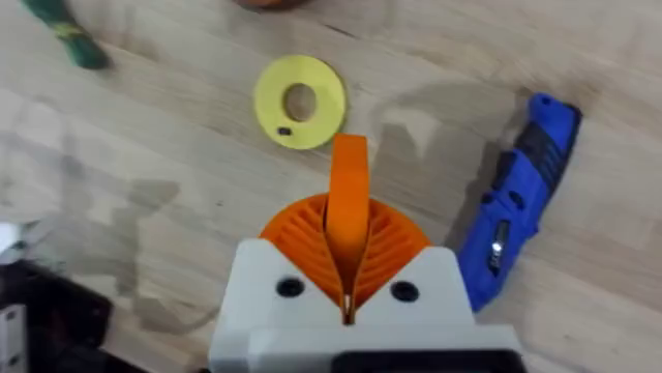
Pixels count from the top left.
Is the yellow disc more than 12 centimeters wide, edge to edge? True or false?
False.
Which is further off, the yellow disc or the small dark screw at (291,286)? Answer in a sentence.
Looking at the yellow disc and the small dark screw at (291,286), the one further back is the yellow disc.
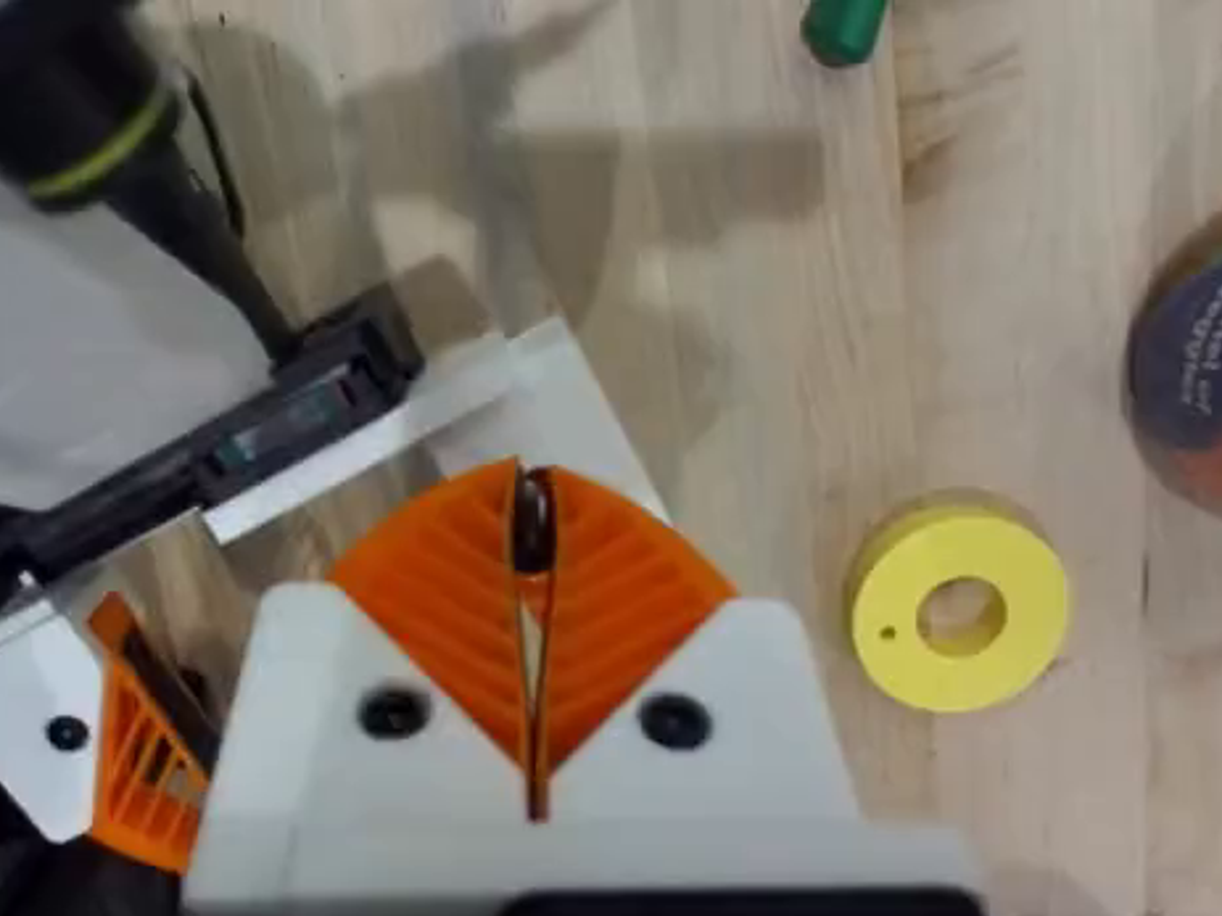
Which is further off, the yellow disc or the small dark screw at (671,714)? Answer in a sentence.
Looking at the yellow disc and the small dark screw at (671,714), the one further back is the yellow disc.
